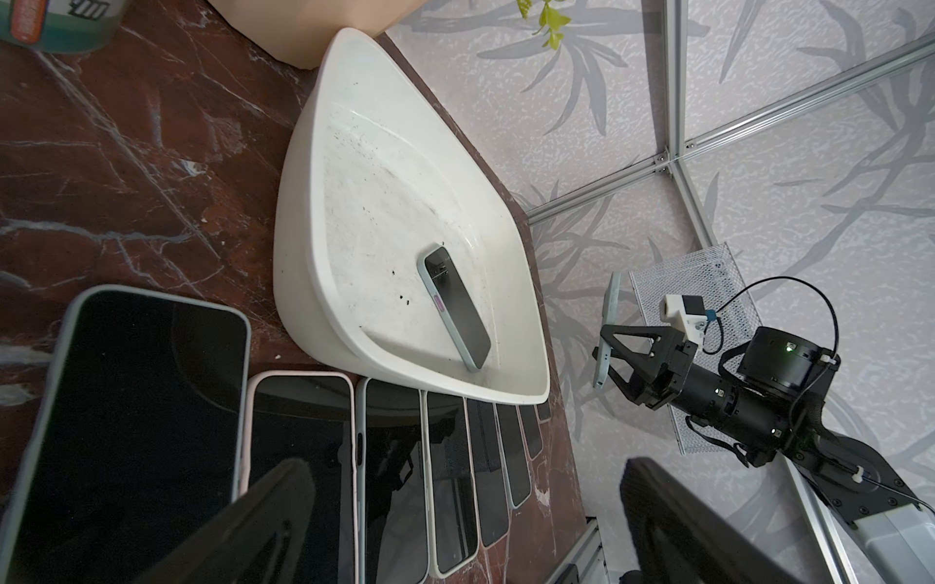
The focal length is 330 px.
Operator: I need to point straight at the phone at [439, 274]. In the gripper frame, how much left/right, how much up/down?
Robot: 30 mm to the left and 75 mm down.
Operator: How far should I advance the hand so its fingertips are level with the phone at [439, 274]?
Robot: About 299 mm.
